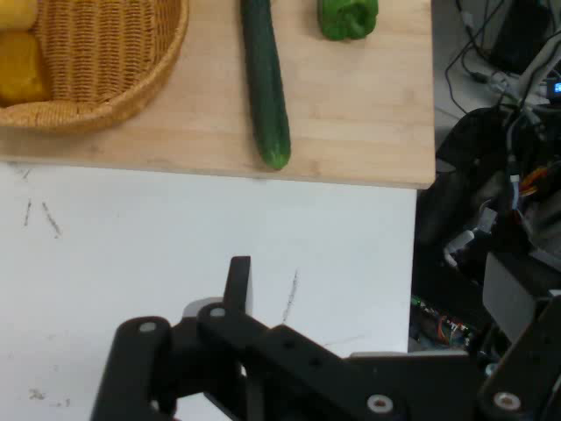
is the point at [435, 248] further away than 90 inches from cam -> no
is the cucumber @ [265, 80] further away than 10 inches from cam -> yes
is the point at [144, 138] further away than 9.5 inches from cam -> yes
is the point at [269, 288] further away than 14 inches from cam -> yes
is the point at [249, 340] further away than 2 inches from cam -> yes
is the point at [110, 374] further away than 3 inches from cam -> yes
